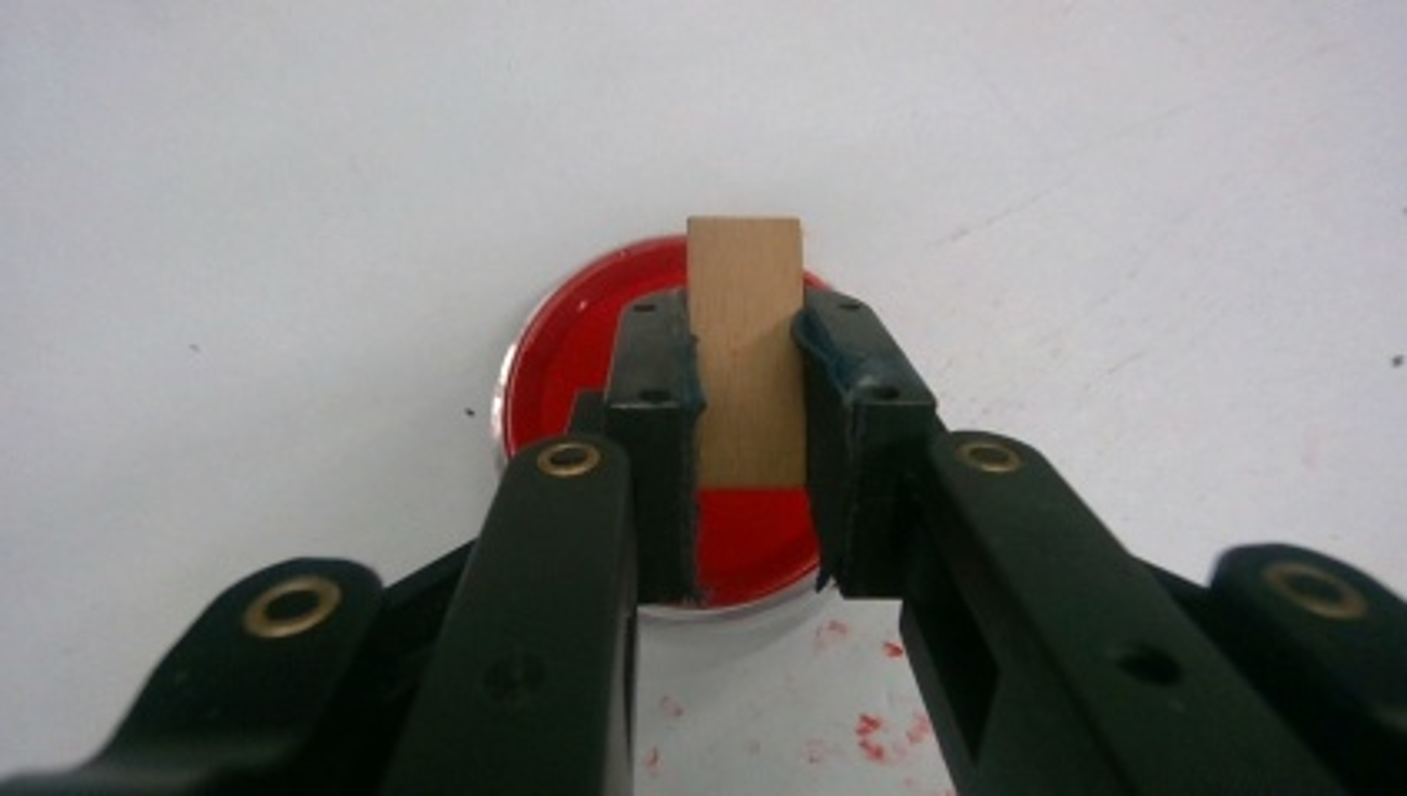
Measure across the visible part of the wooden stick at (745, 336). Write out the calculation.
Actual size ≈ 3.8 cm
Opposite edges: (743, 216), (749, 488)
Size in pixels = √((749 - 743)² + (488 - 216)²) = 272 px
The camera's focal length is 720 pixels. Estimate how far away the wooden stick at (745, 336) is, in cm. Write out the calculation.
Distance from the camera = focal length · actual size / size in pixels = 720 · 3.8 / 272 = 10.1 cm
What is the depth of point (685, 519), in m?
0.09
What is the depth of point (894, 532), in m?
0.09
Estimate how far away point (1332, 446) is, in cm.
16.2
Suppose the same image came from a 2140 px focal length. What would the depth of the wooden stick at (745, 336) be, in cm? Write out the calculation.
Distance from the camera = focal length · actual size / size in pixels = 2140 · 3.8 / 272 = 29.9 cm
